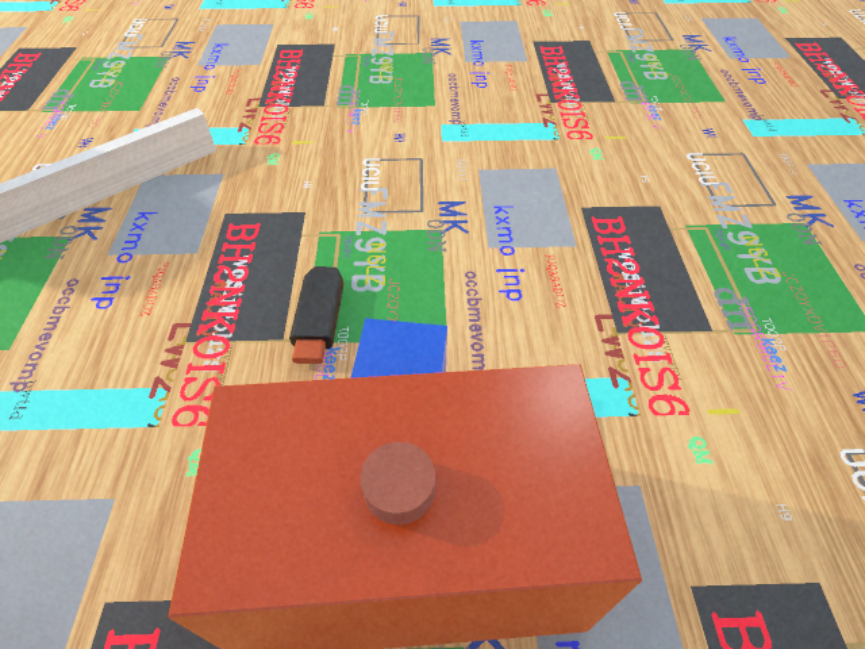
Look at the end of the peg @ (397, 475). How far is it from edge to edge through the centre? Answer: 1.8 centimetres.
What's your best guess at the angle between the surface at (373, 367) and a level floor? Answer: 0°.
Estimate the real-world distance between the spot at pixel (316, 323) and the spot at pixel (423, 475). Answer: 11.9 centimetres.
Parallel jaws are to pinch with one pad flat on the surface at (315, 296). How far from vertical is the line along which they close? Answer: 0°.
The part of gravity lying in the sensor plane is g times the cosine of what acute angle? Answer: 51°.
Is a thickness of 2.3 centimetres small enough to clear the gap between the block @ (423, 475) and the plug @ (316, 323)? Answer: Yes.
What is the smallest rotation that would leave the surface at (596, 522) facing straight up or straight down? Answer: 0°.
